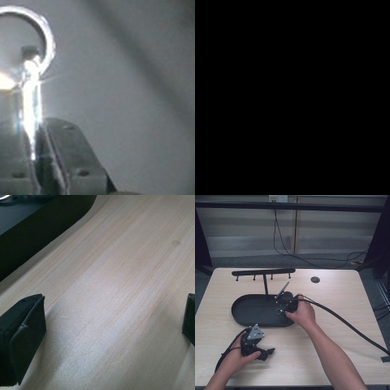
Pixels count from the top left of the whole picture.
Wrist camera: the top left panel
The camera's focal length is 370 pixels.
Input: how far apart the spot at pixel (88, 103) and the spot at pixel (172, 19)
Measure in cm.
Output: It's about 4 centimetres.
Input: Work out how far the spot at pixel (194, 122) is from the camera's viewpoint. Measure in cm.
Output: Around 14 centimetres.
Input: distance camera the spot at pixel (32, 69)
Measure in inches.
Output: Roughly 5 inches.
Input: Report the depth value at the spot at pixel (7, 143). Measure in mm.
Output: Roughly 90 millimetres from the viewpoint.
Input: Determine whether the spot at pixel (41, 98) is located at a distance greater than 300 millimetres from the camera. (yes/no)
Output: No
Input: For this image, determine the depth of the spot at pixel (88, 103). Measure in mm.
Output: Close to 134 millimetres.
